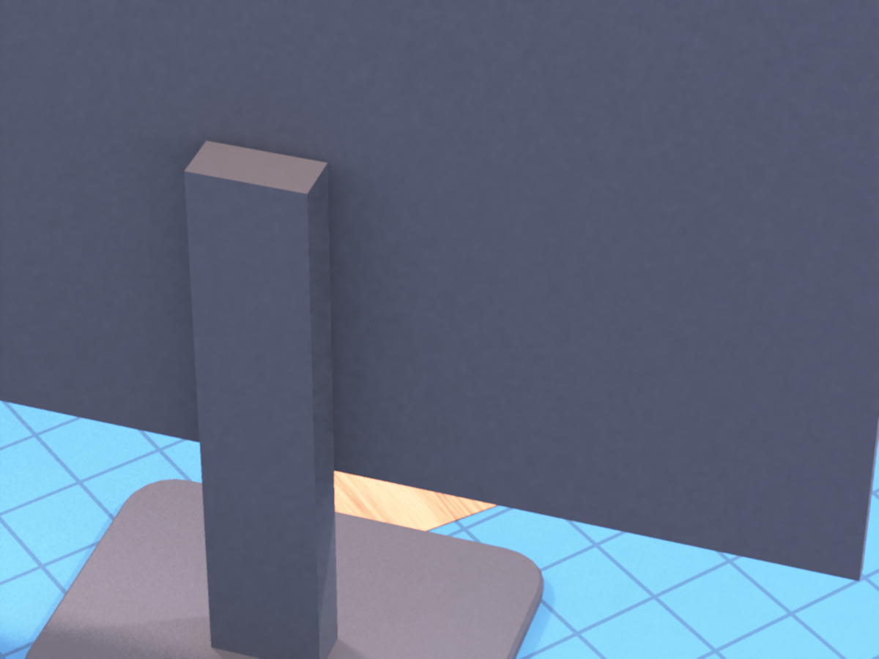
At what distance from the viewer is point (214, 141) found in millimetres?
1245

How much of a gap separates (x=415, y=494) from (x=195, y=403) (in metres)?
0.193

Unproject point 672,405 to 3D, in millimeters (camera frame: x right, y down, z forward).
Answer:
(100, 32, 1248)

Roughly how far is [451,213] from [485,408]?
0.332 feet

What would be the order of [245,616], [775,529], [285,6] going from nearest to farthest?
[285,6], [775,529], [245,616]

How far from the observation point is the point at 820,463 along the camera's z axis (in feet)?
4.072

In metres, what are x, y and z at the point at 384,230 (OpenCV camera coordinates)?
(-0.023, -0.042, 1.243)

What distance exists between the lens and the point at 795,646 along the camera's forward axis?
140.1 cm

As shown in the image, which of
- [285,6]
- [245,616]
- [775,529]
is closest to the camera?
[285,6]

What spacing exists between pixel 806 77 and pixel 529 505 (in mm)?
266

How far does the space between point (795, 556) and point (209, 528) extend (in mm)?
269

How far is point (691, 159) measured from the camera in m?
1.174

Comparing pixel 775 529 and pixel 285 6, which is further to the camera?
pixel 775 529

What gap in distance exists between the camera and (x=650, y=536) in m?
1.294

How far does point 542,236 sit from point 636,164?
0.193ft

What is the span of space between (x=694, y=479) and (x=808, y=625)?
0.179 meters

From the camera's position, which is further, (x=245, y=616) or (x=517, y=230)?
(x=245, y=616)

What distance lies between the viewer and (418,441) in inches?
51.38

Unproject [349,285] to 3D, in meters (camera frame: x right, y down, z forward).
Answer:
(-0.039, -0.019, 1.266)

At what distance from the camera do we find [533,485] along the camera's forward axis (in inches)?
51.13

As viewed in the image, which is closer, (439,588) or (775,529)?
(775,529)

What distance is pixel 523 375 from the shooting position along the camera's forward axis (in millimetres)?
1265

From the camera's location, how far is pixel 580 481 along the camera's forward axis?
128.9 centimetres
